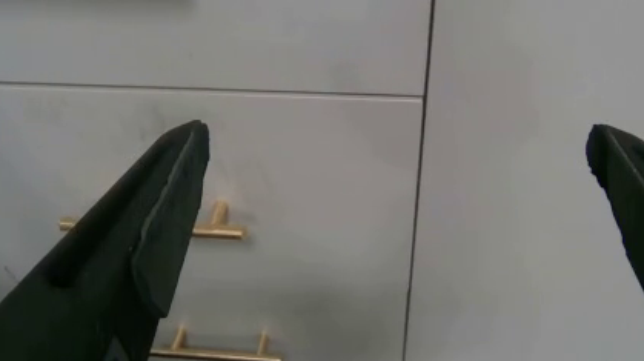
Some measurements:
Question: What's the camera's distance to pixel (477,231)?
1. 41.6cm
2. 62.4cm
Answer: 1

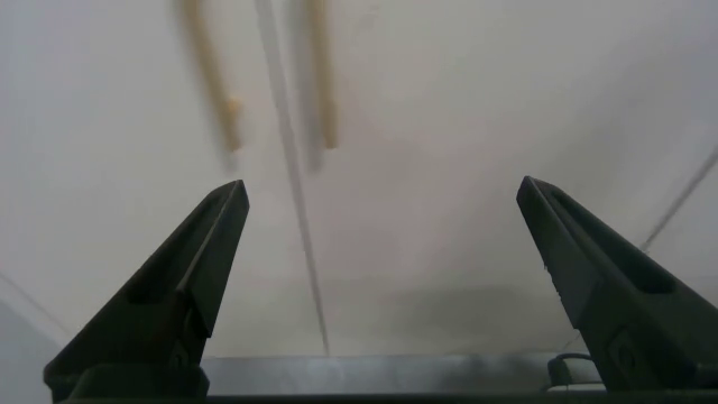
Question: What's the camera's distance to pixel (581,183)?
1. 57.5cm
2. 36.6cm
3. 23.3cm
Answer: 2

